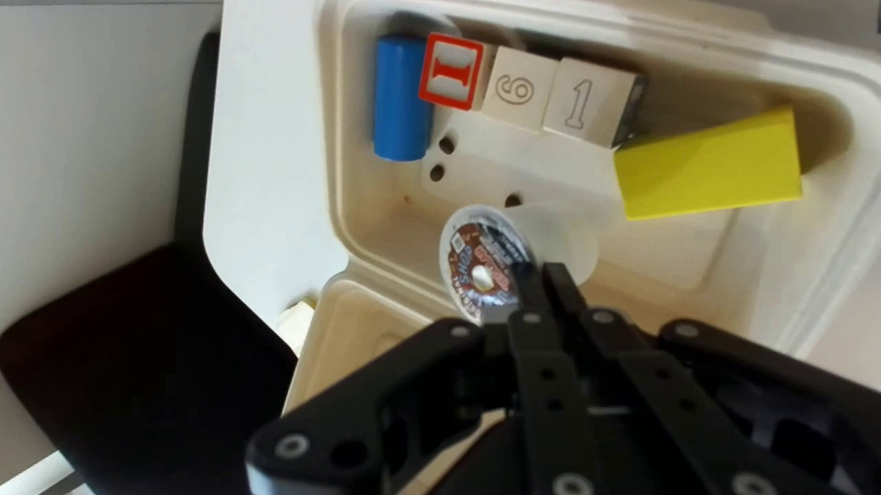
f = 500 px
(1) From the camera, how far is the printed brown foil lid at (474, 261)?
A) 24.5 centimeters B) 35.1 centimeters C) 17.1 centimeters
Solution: C
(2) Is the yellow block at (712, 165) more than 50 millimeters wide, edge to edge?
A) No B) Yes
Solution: A
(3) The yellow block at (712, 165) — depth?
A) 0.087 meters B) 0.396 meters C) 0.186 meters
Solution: C
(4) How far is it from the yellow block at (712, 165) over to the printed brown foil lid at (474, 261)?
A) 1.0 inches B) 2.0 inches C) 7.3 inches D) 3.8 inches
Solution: D
